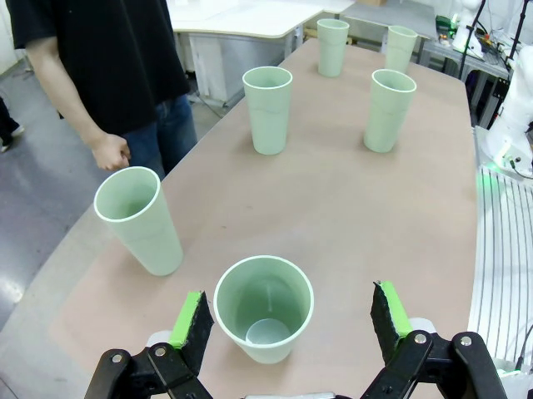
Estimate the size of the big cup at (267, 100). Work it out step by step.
Physical span ≈ 17.6 cm
Endpoints: (267, 66), (267, 155)
Apparent span = 155 - 66 = 89 px
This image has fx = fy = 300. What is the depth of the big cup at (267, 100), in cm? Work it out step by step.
Depth = focal length × physical span / apparent span = 300 × 17.6 / 89 = 59.3 cm
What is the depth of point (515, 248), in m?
0.599
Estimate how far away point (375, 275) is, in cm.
43.6
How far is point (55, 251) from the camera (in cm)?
149.4
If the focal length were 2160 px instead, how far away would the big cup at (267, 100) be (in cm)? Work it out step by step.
Depth = focal length × physical span / apparent span = 2160 × 17.6 / 89 = 427.1 cm
